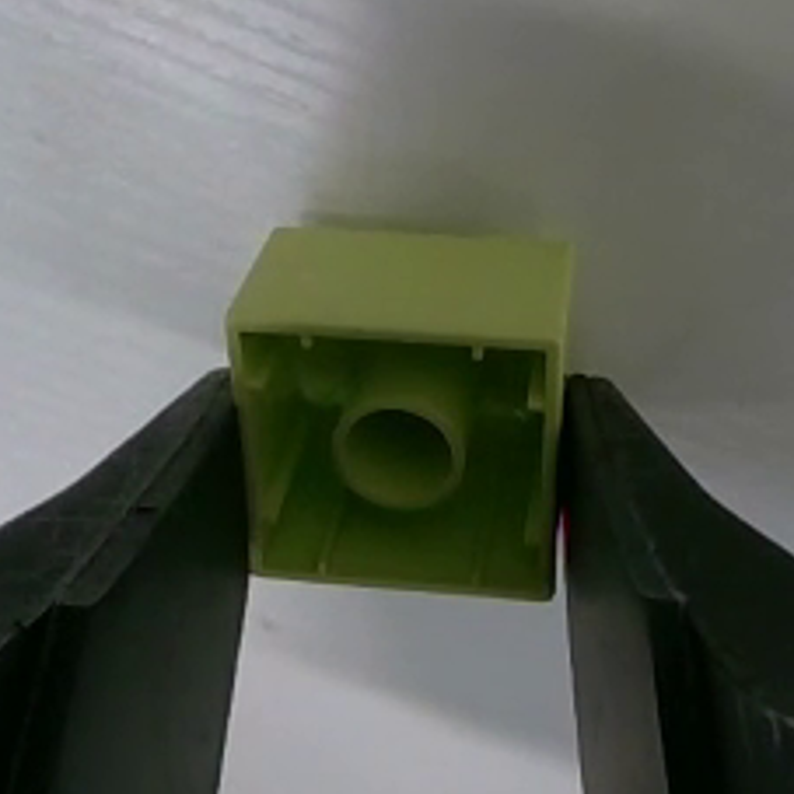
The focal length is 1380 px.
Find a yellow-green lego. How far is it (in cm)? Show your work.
Position in the image: (397, 362)
Opposite edges: (383, 586), (403, 237)
Apparent size = √((403 - 383)² + (586 - 237)²) = 350 px
Physical size ≈ 3.5 cm
Distance = focal length · physical size / apparent size = 1380 · 3.5 / 350 = 13.8 cm
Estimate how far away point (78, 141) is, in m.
0.148
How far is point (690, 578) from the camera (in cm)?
8.9
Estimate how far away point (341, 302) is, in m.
0.126
